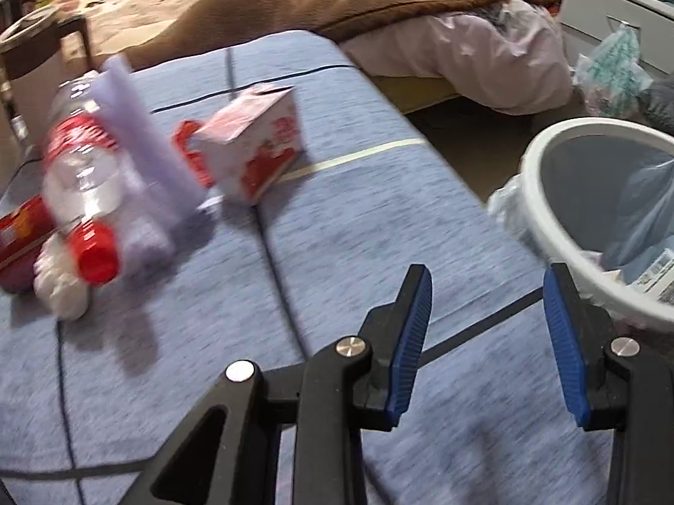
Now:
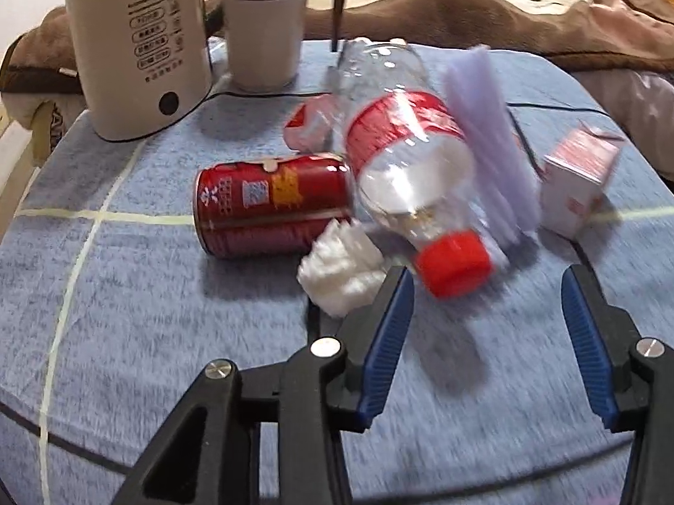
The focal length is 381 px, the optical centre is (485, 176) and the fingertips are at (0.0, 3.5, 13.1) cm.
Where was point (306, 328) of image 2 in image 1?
[56, 335]
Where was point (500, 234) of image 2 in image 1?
[163, 218]
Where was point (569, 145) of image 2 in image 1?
[221, 114]
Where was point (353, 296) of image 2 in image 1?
[57, 298]
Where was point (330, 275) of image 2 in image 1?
[43, 285]
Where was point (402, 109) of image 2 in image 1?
[56, 137]
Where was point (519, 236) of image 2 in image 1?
[183, 216]
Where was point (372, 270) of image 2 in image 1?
[69, 273]
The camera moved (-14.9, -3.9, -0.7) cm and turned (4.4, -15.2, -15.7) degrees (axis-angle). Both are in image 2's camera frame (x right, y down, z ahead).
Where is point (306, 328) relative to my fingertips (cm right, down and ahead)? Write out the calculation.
Match in image 1: (56, 335)
Lens distortion: too large to triangulate
Depth ≈ 15.9 cm
Right of the camera ≈ -8.7 cm
Down from the camera ≈ 7.4 cm
From the fingertips = (right, down, depth) − fingertips = (-8.7, 7.4, 15.9) − (0.0, 3.5, 13.1) = (-8.7, 3.9, 2.8) cm
Between the fingers? no
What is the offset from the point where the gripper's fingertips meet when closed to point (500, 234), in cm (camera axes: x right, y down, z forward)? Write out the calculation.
Match in image 1: (163, 218)
Lens distortion: too large to triangulate
Depth ≈ 21.0 cm
Right of the camera = (x − centre x) × depth / focal length = (500 − 485) × 21.0 / 381 = 0.8 cm
Down from the camera = (y − centre y) × depth / focal length = (234 − 176) × 21.0 / 381 = 3.2 cm
From the fingertips = (right, down, depth) − fingertips = (0.8, 3.2, 21.0) − (0.0, 3.5, 13.1) = (0.8, -0.3, 7.9) cm
Between the fingers? no
